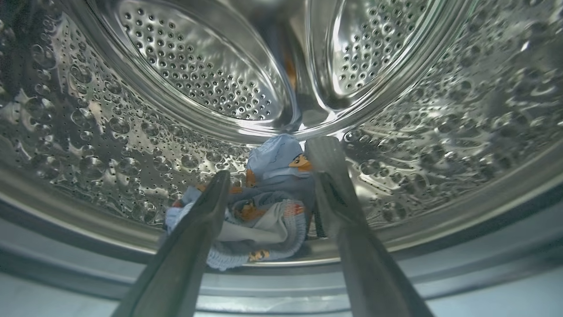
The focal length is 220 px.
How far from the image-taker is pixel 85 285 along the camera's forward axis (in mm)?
128

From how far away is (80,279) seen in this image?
0.418 feet
